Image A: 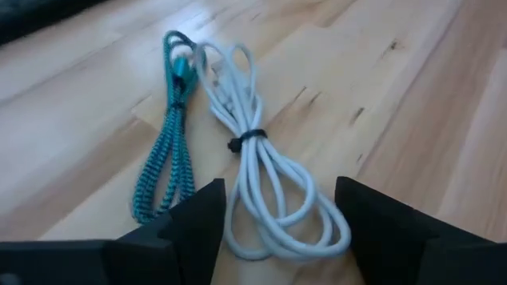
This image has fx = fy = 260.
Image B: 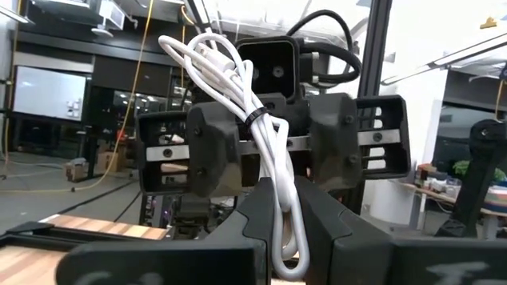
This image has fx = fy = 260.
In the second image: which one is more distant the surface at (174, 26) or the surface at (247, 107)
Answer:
That's the surface at (174, 26).
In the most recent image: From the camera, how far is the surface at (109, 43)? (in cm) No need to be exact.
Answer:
I'd estimate 441 cm.
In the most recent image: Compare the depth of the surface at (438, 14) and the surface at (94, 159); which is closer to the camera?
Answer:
It looks like the surface at (438, 14) is nearer.
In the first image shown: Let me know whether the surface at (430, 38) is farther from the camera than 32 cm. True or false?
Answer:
false
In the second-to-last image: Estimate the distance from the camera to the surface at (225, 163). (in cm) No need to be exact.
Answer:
That's 13 cm.
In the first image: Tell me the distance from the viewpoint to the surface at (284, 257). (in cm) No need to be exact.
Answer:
It's about 10 cm away.
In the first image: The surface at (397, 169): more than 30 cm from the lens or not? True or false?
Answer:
false
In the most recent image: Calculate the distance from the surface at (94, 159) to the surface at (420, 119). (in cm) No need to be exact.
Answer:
Close to 528 cm.
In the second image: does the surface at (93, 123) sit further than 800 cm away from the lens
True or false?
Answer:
false
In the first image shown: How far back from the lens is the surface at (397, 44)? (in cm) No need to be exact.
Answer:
Depth: 18 cm.
